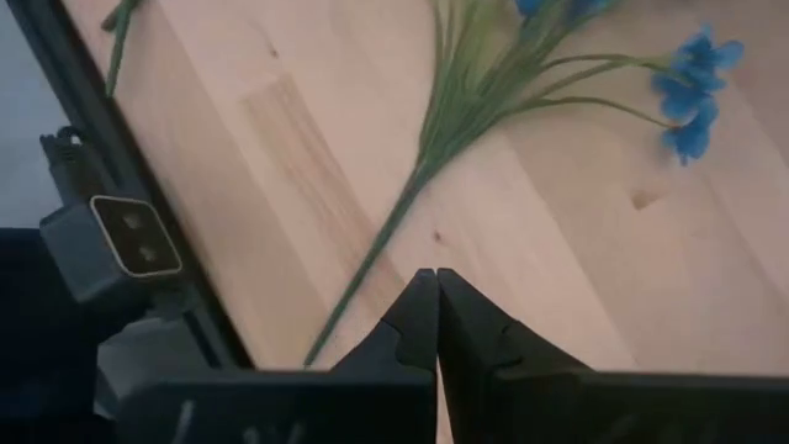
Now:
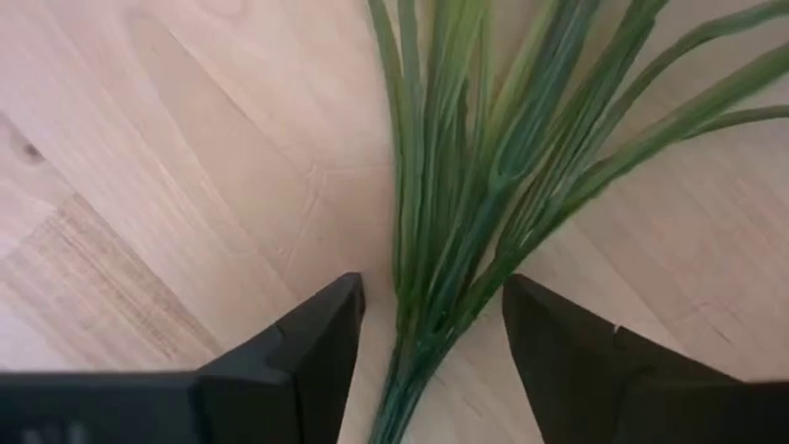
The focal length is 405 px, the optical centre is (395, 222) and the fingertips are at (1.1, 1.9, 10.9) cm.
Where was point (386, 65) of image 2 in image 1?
[436, 46]
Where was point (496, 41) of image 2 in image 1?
[485, 49]
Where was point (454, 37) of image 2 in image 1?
[468, 43]
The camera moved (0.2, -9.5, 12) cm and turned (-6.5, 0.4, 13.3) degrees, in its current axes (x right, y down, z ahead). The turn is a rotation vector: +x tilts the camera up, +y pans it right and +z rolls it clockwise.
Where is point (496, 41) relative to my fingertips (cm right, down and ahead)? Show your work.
In image 1: (485, 49)
Lens distortion: too large to triangulate
Estimated depth: about 9.9 cm
Right of the camera = (x - centre x) * depth / focal length = (496 - 395) * 9.9 / 405 = 2.5 cm
Down from the camera = (y - centre y) * depth / focal length = (41 - 222) * 9.9 / 405 = -4.4 cm
Offset = (right, down, depth) - fingertips = (2.5, -4.4, 9.9) - (1.1, 1.9, 10.9) = (1.4, -6.3, -1.0) cm
Would closing now pinch that exact spot? no
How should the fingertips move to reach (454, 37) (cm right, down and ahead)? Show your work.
In image 1: (468, 43)
Lens distortion: too large to triangulate
Estimated depth: about 9.9 cm
Right of the camera = (x - centre x) * depth / focal length = (454 - 395) * 9.9 / 405 = 1.4 cm
Down from the camera = (y - centre y) * depth / focal length = (37 - 222) * 9.9 / 405 = -4.5 cm
Offset = (right, down, depth) - fingertips = (1.4, -4.5, 9.9) - (1.1, 1.9, 10.9) = (0.3, -6.4, -1.0) cm
Would closing now pinch that exact spot? no
